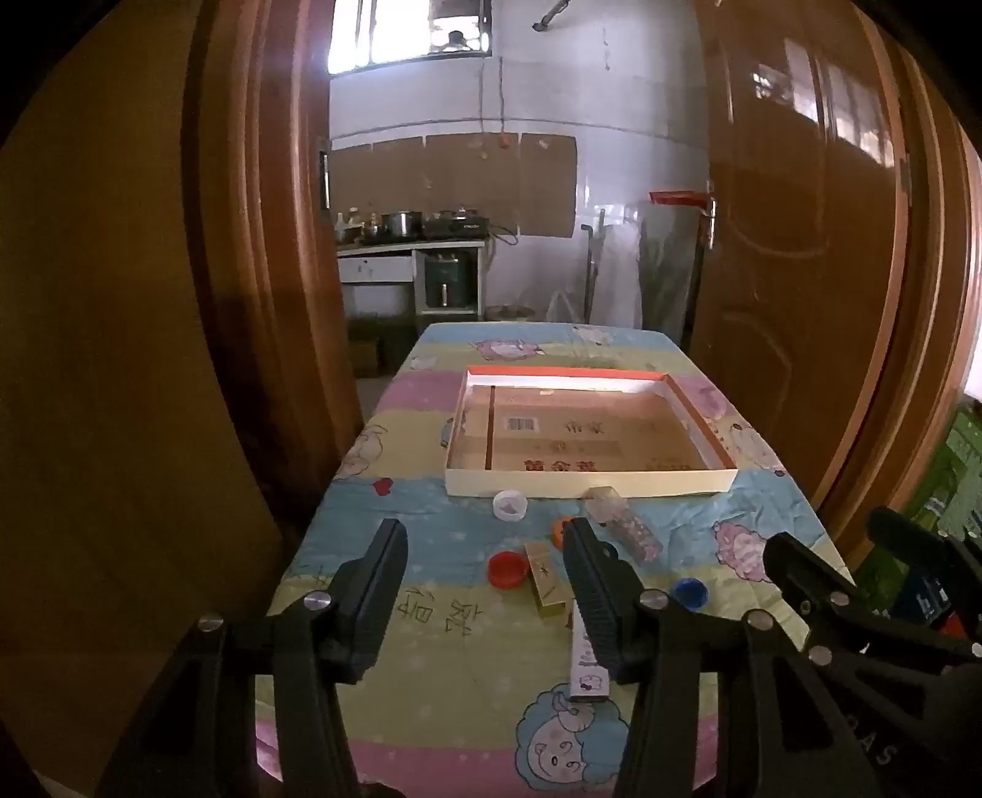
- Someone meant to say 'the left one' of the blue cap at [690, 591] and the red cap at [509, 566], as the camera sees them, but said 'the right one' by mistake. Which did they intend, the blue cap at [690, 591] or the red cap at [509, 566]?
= the red cap
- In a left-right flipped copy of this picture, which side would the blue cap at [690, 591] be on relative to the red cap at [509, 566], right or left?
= left
